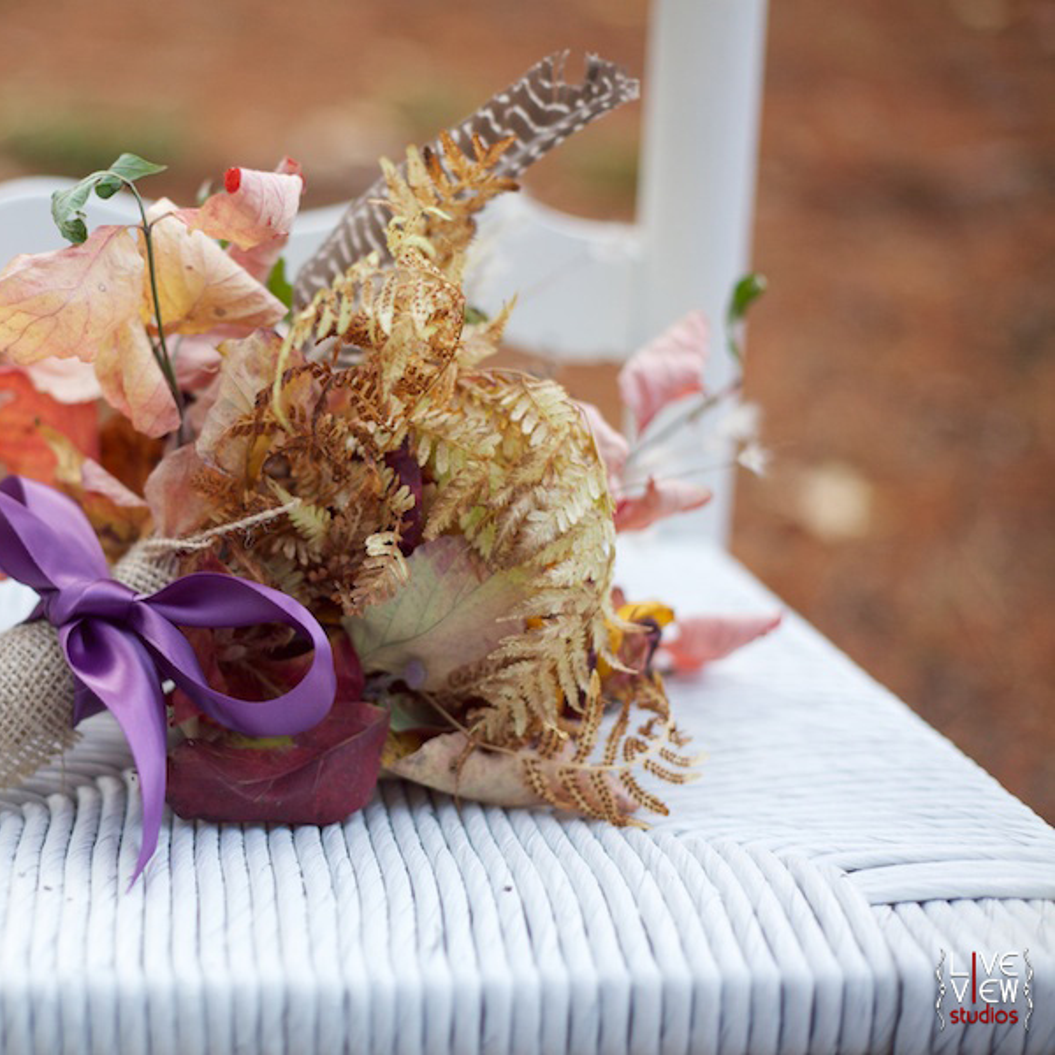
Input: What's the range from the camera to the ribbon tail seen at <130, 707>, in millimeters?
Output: 631 millimeters.
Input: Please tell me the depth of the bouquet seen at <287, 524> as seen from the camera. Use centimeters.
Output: 65.0 centimeters.
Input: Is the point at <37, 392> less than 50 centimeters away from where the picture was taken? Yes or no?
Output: No.
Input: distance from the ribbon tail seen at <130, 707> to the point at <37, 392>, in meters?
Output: 0.127 meters.
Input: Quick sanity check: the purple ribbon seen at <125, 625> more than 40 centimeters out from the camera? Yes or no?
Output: Yes.
